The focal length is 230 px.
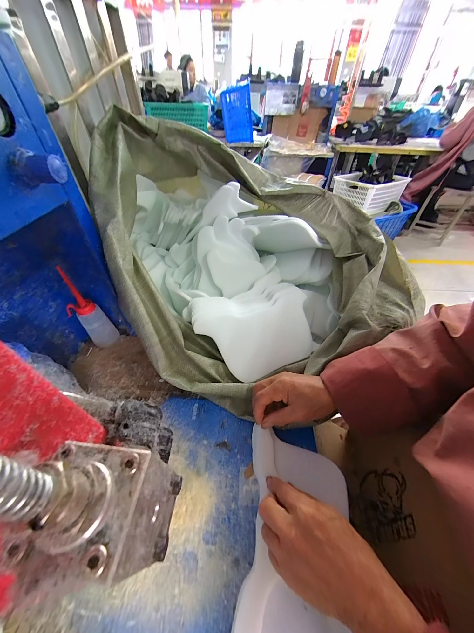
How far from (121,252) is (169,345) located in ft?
0.571

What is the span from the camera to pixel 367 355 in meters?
0.330

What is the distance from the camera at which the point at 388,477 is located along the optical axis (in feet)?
1.131

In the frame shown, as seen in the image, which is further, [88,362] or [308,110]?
[308,110]

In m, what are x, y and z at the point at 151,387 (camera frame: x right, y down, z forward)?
(-0.165, 0.137, 0.440)

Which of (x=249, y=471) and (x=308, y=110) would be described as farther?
(x=308, y=110)

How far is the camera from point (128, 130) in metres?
0.432

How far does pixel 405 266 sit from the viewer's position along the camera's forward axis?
47.0 cm

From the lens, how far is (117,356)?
1.589 feet

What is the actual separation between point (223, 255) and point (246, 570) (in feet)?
1.666

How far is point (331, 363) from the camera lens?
1.204 ft

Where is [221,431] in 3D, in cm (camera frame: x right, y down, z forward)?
(-2.6, 19.5, 38.6)

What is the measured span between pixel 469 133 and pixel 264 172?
2.143 metres

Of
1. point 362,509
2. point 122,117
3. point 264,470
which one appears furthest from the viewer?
point 122,117

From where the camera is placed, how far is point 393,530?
0.313 m

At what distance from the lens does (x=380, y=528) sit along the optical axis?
0.333 meters

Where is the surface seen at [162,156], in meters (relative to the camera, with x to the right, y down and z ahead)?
(-0.172, -0.370, 0.524)

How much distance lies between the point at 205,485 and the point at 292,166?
97.21 inches

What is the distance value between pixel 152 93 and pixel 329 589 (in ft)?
9.218

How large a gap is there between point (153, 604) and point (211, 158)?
75.4cm

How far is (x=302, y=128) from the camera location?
214.0cm

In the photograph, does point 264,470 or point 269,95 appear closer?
point 264,470

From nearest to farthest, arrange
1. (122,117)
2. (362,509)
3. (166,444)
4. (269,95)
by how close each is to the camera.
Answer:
(166,444) < (362,509) < (122,117) < (269,95)
